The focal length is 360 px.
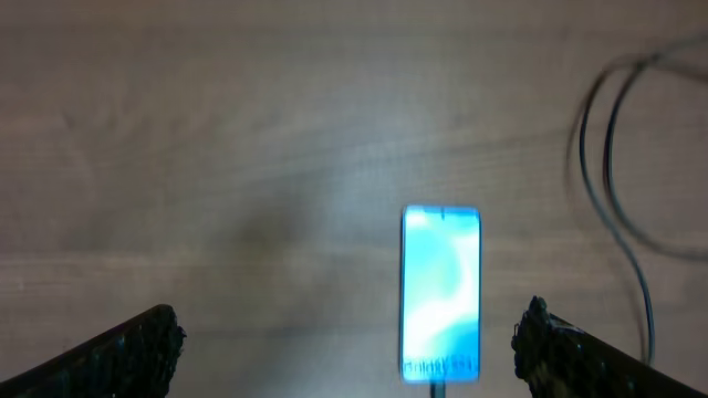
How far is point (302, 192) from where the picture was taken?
1.096 feet

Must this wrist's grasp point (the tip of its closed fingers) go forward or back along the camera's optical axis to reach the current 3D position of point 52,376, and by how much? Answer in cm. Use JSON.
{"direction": "back", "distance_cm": 3.5}

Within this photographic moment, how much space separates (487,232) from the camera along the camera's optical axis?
1.151ft

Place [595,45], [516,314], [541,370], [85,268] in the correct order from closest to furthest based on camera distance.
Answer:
[541,370] < [85,268] < [516,314] < [595,45]

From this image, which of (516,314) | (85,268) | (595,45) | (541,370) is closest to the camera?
(541,370)

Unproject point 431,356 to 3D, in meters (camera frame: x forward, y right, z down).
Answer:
(0.332, 0.071, 0.145)

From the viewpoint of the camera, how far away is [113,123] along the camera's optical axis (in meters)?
0.320

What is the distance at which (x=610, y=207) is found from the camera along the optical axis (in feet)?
1.201

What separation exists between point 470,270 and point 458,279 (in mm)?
14

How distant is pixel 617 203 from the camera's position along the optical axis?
14.37 inches

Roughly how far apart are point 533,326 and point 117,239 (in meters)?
0.339

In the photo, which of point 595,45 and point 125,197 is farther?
point 595,45

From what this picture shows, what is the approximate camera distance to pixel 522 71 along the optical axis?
14.33 inches

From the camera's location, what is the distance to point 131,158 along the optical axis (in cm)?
32.0

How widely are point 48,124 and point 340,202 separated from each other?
26.8 cm

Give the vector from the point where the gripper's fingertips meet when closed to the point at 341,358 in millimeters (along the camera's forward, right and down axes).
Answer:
(235, -12, 113)

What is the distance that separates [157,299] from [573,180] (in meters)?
0.414

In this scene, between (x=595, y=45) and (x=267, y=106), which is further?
(x=595, y=45)

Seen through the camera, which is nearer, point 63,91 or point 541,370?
point 541,370

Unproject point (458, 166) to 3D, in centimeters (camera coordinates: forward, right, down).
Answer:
(35.1, 10.1, -3.3)

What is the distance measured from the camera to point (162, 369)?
0.089 m

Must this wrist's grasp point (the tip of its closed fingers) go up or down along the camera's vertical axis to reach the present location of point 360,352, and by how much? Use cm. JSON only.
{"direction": "down", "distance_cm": 10.8}

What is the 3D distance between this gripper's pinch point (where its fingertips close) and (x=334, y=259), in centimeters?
24.1

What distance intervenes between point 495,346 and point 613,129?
0.830ft

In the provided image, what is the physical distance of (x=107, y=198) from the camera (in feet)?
1.037

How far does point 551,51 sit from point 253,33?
0.985 feet

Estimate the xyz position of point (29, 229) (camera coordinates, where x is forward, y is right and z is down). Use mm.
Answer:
(308, -282, 26)
